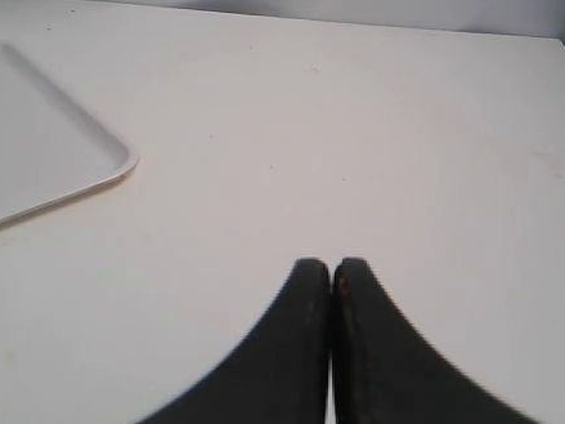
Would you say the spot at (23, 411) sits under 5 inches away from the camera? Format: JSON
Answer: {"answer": false}
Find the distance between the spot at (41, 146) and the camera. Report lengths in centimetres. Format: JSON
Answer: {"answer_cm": 47}
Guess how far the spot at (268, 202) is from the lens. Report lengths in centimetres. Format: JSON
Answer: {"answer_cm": 43}
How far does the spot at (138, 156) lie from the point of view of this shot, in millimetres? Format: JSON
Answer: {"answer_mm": 458}
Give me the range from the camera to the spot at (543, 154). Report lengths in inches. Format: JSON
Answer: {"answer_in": 20}
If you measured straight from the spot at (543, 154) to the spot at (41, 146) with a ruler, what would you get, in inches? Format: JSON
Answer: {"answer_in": 15}
